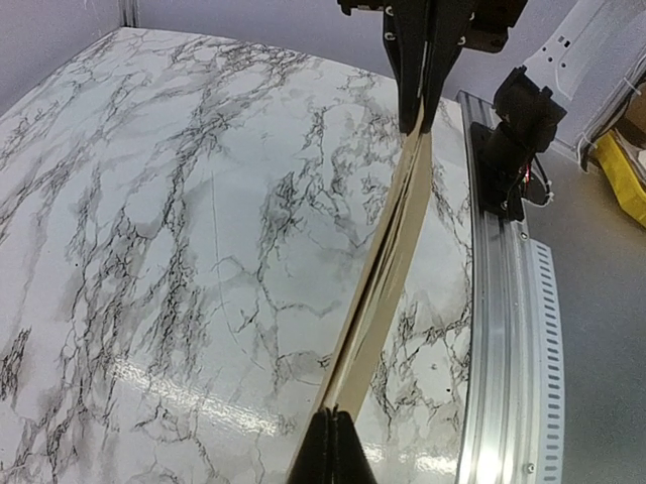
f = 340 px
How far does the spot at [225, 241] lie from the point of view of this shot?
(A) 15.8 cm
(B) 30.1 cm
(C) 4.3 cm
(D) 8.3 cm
(B) 30.1 cm
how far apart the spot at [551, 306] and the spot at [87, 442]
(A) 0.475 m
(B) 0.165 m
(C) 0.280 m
(A) 0.475 m
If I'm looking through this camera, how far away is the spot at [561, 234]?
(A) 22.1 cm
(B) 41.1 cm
(B) 41.1 cm
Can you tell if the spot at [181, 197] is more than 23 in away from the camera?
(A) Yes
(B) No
(B) No
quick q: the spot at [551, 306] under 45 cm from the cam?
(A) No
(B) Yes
(B) Yes
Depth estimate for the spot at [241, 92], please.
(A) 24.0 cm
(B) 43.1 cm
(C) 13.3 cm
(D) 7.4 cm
(B) 43.1 cm
